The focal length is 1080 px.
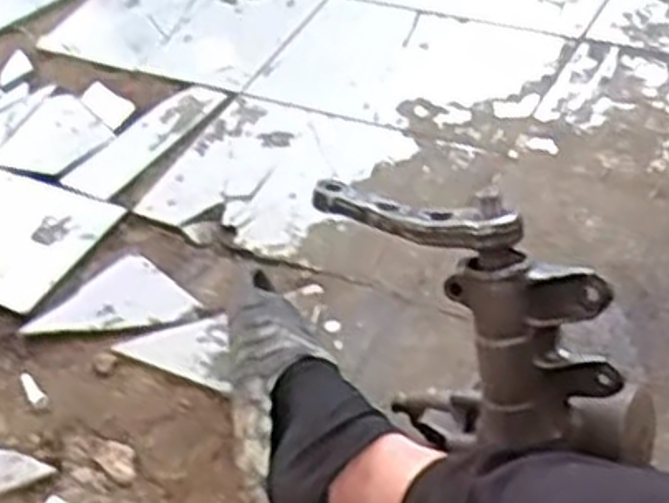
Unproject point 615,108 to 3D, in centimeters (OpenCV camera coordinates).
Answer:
(34.0, -17.3, 129.9)

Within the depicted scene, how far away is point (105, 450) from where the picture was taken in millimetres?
1089

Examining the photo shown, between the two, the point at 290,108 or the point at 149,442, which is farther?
the point at 290,108

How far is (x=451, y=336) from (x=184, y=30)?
669 millimetres

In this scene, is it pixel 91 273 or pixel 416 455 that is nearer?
pixel 416 455

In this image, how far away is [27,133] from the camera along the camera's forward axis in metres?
1.412

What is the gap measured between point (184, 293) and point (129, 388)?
0.127 metres

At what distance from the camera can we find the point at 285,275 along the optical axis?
1.207 m

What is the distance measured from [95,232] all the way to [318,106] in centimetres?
32.3

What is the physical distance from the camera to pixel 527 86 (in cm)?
135.0

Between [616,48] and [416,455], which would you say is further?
[616,48]

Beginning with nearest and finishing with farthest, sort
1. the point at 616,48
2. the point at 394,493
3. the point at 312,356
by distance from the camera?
1. the point at 394,493
2. the point at 312,356
3. the point at 616,48

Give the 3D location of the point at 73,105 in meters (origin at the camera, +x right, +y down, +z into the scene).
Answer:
(-0.347, -0.195, 1.438)

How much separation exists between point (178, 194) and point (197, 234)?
68 millimetres

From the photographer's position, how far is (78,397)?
1.130 m

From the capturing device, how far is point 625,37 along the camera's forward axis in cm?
137.9

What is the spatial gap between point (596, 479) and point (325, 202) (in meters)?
0.297

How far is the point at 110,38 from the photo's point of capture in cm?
154.8

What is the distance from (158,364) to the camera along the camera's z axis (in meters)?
1.141

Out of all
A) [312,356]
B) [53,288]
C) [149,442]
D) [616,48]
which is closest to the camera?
[312,356]

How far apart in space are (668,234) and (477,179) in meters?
0.229

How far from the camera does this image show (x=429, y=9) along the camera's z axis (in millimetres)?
1489

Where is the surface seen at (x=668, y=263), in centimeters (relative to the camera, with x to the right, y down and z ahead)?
(34.8, 1.3, 112.1)
